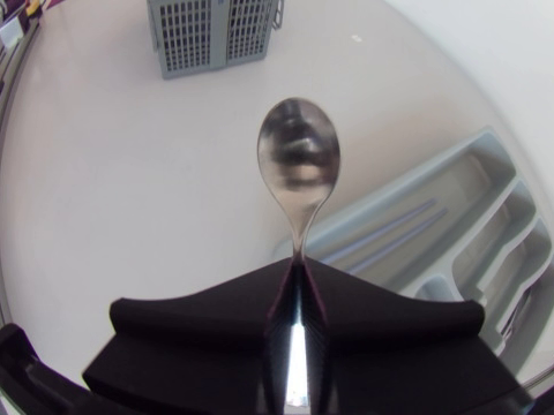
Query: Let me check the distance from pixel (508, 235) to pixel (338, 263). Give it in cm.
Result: 25.5 centimeters
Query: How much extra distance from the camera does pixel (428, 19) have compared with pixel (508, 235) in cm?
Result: 19.3 centimeters
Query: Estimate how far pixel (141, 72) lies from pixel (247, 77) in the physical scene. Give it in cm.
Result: 14.8 centimeters
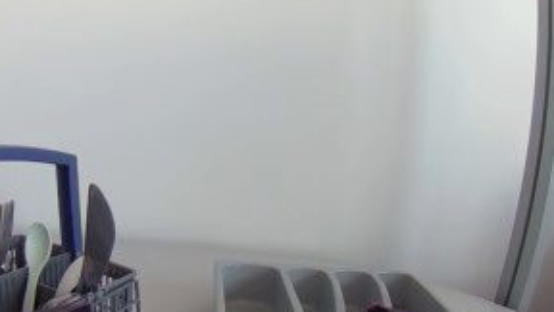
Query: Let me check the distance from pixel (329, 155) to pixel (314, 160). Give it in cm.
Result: 3.2 centimeters
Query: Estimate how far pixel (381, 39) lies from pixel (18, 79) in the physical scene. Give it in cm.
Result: 69.7 centimeters
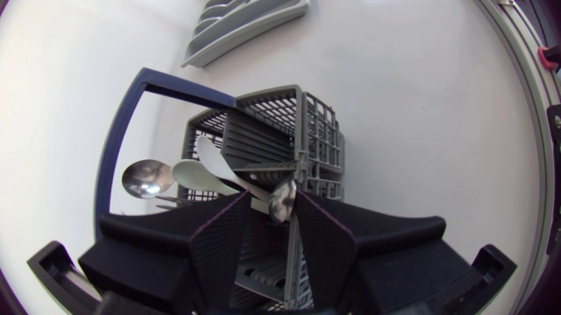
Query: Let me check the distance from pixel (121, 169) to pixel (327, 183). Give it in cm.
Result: 62.6 centimeters
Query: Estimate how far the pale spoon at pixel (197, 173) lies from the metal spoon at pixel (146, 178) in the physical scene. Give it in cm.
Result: 8.0 centimeters
